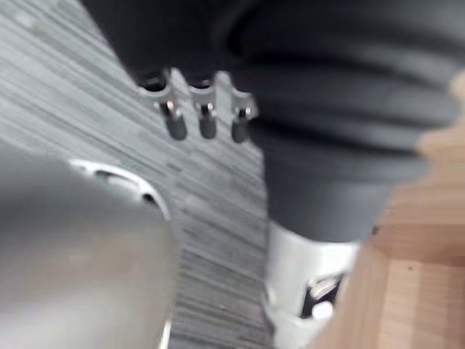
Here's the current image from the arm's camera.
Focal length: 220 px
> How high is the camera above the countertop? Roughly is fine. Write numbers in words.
sixty-three centimetres
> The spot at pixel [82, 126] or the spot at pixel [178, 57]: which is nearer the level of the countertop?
the spot at pixel [82, 126]
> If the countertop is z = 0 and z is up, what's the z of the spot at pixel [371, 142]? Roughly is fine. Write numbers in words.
sixty centimetres
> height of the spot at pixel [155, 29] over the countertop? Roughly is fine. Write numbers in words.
fifty-eight centimetres
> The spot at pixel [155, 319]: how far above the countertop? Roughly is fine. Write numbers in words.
fifty-one centimetres
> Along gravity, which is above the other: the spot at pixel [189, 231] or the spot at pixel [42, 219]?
the spot at pixel [42, 219]
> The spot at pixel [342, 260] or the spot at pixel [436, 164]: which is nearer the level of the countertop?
the spot at pixel [436, 164]
